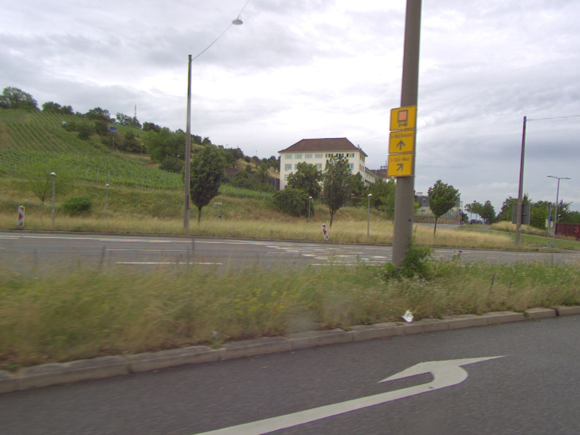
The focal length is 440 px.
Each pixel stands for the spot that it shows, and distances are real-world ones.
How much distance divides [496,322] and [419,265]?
1.88m

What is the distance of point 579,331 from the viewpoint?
707 cm

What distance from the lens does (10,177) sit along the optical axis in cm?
5299

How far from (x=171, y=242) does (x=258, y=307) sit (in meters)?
11.7

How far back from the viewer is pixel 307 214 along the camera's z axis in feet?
219

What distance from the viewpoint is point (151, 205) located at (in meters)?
55.4

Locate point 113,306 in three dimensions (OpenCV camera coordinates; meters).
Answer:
(-2.30, 1.11, 5.61)

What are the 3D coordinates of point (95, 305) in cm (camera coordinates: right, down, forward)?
(-262, 114, 576)

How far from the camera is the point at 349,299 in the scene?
6.82m

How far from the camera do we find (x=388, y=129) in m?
9.40

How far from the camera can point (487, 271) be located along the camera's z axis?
1028 cm

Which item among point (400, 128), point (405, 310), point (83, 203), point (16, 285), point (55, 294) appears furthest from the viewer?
point (83, 203)

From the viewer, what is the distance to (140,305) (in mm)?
5429

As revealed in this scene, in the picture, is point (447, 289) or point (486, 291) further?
point (486, 291)

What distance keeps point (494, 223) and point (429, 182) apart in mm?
37218

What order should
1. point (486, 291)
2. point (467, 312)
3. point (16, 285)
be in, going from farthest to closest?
point (486, 291) > point (467, 312) > point (16, 285)

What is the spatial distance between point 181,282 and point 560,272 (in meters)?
9.01

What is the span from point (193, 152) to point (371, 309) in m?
32.7

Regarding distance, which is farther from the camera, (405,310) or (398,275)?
(398,275)

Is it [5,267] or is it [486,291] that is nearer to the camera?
[5,267]

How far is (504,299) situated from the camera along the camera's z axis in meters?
8.61

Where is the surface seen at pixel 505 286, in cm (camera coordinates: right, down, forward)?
(423, 131, 895)

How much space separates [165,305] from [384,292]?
3.59 m
